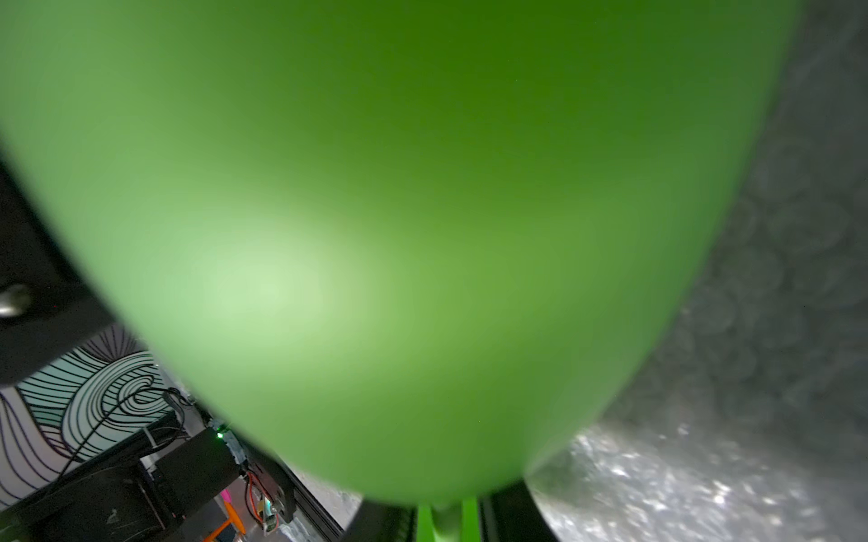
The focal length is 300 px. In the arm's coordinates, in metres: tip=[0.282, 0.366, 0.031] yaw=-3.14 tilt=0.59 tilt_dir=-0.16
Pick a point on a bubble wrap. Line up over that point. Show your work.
Bubble wrap: at (724, 450)
Going straight down, the gripper lands at: (477, 394)
Gap right in the image ≈ 0.066 m
Gap up in the image ≈ 0.016 m (as if seen from straight overhead; perspective puts the point's pixel below the landing spot)
Image right, in the arm's axes = (cos(yaw), sin(yaw)) = (cos(-3.14), sin(-3.14)) = (-1.000, -0.002)
Image up, in the arm's axes = (-sin(yaw), cos(yaw)) = (0.002, -1.000)
Move = gap right · image right + gap up · image up = 0.066 · (-1.000, -0.002) + 0.016 · (0.002, -1.000) = (-0.066, -0.016) m
Goal = tip + move = (0.282, 0.366) + (-0.066, -0.016) = (0.216, 0.350) m
Length of the move = √((-0.066)² + (-0.016)²) = 0.068 m
Lined up before moving (within 0.02 m)? 0.068 ≥ 0.02, so no
